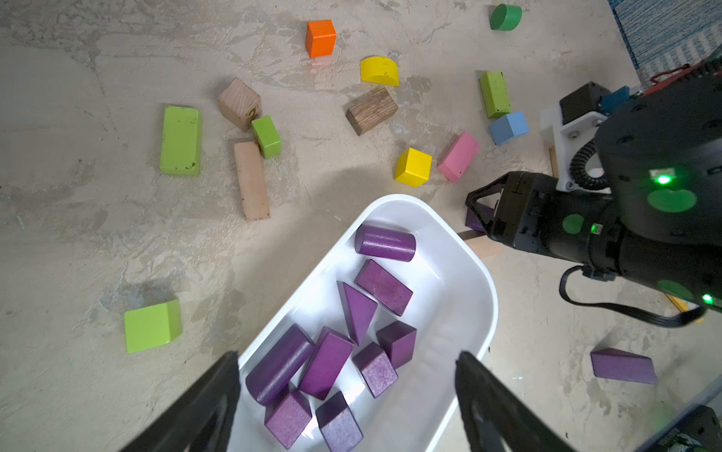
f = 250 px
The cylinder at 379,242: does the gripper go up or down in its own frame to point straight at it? Down
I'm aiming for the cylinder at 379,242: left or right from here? Right
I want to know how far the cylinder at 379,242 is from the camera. 0.255 metres
